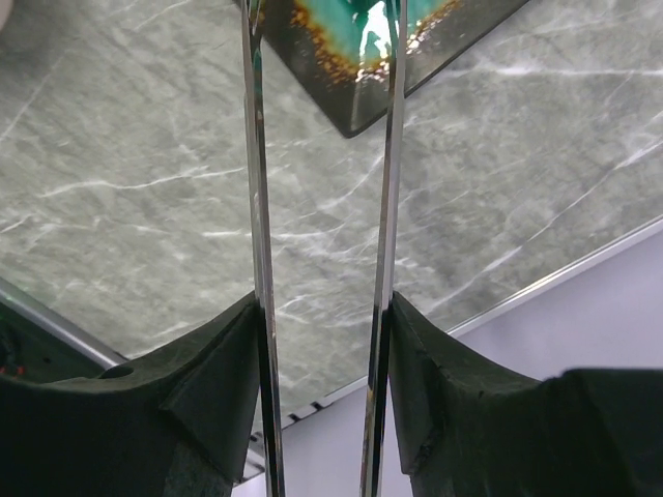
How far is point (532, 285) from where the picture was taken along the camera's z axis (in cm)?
32.0

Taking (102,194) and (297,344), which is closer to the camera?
(102,194)

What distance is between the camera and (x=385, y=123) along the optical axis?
0.241 metres

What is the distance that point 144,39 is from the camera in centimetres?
21.4

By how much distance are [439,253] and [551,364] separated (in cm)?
12.8

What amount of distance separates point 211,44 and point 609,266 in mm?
325

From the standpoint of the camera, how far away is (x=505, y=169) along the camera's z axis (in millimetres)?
265

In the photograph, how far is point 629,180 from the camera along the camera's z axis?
27.4cm

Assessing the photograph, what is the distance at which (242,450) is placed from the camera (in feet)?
0.359

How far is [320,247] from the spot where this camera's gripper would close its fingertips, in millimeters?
142

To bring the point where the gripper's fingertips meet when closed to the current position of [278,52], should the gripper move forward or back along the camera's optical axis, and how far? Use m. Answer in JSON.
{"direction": "forward", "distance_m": 0.051}

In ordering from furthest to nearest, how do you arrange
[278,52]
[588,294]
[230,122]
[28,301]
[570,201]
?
1. [588,294]
2. [28,301]
3. [570,201]
4. [230,122]
5. [278,52]

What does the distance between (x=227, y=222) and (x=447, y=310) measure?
0.606ft

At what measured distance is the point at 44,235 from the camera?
273mm

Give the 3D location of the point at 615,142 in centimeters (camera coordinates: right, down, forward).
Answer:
(17.8, -6.7, 25.9)

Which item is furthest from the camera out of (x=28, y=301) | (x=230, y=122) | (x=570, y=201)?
(x=28, y=301)

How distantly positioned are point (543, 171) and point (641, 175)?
7.0 cm

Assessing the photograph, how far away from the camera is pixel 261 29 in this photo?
19.6 cm

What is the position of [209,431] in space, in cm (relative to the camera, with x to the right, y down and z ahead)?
(-2.7, 3.8, 8.3)

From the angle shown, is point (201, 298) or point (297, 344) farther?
point (297, 344)

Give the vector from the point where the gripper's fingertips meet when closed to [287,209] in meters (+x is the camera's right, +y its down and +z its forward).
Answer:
(-0.029, -0.043, 0.123)

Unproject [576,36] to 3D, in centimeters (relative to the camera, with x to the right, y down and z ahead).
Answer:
(13.2, -11.7, 22.4)

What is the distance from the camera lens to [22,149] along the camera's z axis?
9.50 inches

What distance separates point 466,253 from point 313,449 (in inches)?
10.28

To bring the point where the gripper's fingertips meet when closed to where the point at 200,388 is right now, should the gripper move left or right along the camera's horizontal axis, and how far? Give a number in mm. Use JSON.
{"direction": "left", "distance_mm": 21}

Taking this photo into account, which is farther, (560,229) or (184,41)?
(560,229)

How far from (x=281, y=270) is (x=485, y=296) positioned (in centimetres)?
16.2
